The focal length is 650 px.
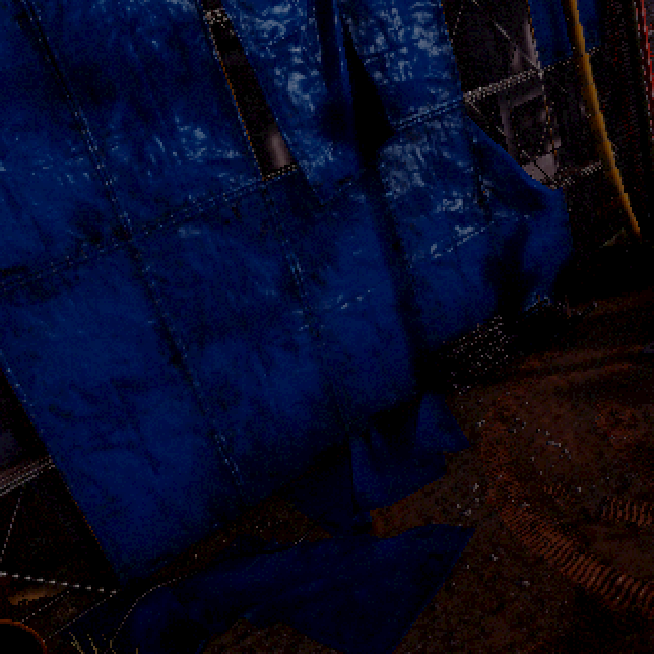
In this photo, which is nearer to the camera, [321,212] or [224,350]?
[224,350]

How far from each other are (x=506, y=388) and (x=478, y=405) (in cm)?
109

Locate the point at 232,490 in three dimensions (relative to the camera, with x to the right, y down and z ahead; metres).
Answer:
(-2.63, 4.59, 17.52)

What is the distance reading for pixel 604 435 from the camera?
1586 centimetres

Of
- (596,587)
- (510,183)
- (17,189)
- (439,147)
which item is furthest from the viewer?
(510,183)

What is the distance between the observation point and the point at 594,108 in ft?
80.9

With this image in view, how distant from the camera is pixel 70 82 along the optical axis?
49.0 feet

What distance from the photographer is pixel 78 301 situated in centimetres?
1506

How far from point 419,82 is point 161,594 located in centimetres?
1636

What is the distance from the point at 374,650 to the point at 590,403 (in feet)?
31.2

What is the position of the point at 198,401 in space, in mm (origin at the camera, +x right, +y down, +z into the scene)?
(-3410, 2016, 16871)

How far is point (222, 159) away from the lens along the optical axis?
1712 centimetres

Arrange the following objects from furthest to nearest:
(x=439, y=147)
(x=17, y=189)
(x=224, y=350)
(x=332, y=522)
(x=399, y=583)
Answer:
(x=439, y=147), (x=224, y=350), (x=332, y=522), (x=17, y=189), (x=399, y=583)

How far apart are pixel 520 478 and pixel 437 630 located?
195 inches

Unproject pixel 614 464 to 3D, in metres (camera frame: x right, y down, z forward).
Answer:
(6.44, 3.15, 14.62)

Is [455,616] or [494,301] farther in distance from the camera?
[494,301]

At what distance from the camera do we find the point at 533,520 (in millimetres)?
13589

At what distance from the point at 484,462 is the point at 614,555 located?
4.70m

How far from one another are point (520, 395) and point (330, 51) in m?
10.9

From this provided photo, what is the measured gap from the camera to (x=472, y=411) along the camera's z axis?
19.2 m

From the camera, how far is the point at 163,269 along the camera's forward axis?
16254mm

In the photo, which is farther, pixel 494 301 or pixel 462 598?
pixel 494 301

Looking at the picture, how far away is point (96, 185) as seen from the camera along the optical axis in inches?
602
